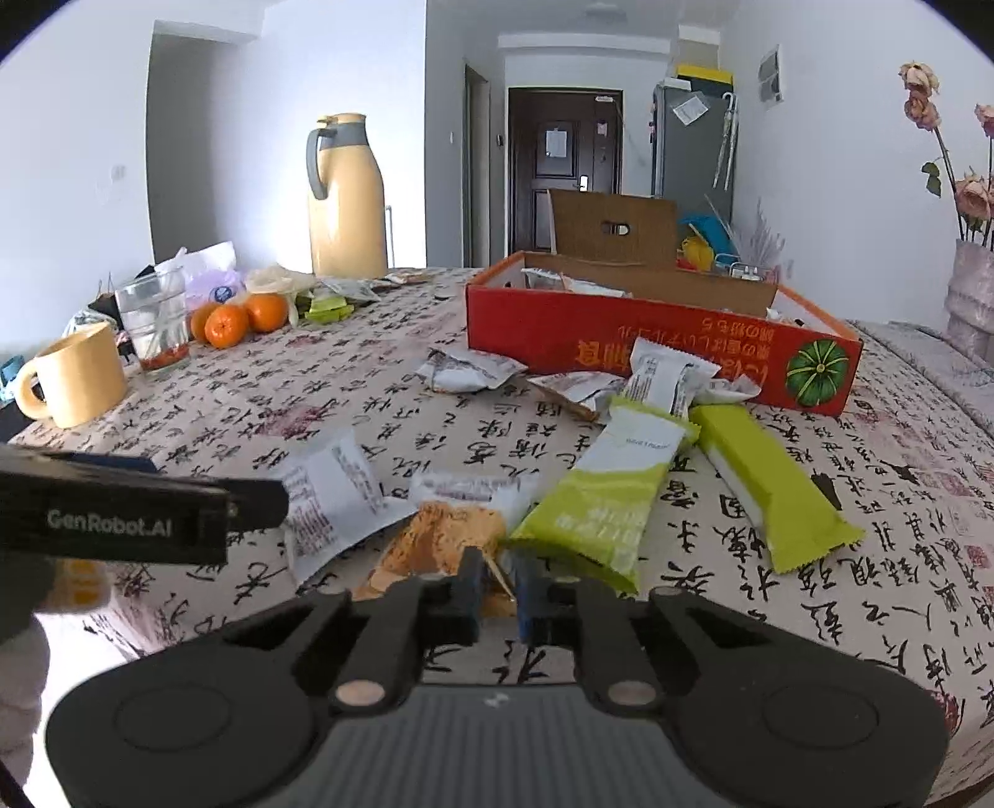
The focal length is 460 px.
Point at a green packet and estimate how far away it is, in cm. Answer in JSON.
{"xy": [588, 523], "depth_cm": 17.9}
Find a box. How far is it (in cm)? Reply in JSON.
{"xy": [802, 360], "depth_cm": 30.1}
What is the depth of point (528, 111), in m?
3.863
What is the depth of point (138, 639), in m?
0.145
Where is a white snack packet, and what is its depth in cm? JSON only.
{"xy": [453, 368], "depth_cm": 32.9}
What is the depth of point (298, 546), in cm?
19.0
